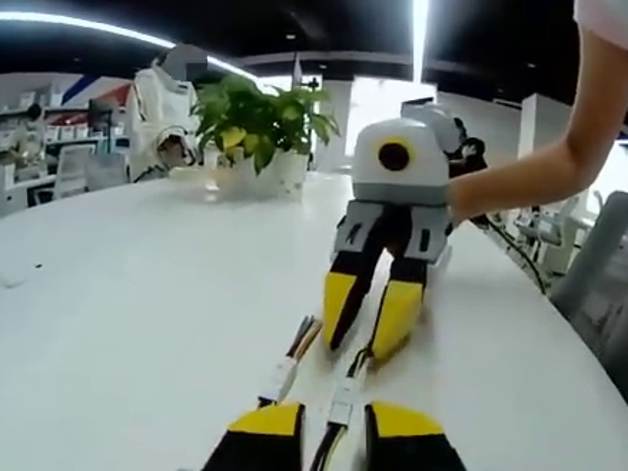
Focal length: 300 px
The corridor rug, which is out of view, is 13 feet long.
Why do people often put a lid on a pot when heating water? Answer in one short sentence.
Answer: A lid traps heat, so the water boils sooner.
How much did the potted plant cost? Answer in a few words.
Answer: Can't tell from the photo.
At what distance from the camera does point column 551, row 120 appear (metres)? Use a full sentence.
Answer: The camera is separated from point column 551, row 120 by 3.50 m.
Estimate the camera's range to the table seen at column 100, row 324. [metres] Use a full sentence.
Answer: The photo places the table seen at column 100, row 324 at a depth of 0.18 m.
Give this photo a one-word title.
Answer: Wiring
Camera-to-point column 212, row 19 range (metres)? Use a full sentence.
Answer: By my estimate, point column 212, row 19 is 3.30 m from the camera.
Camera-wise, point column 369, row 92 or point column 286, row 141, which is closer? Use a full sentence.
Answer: Between point column 369, row 92 and point column 286, row 141, the one closer to the camera is point column 286, row 141.
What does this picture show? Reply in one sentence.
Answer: Yellow-tipped grippers are near some thin wires with white connectors on a white table, with a leafy plant and an office-like room behind.
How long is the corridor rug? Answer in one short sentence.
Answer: The corridor rug is 13 feet long.
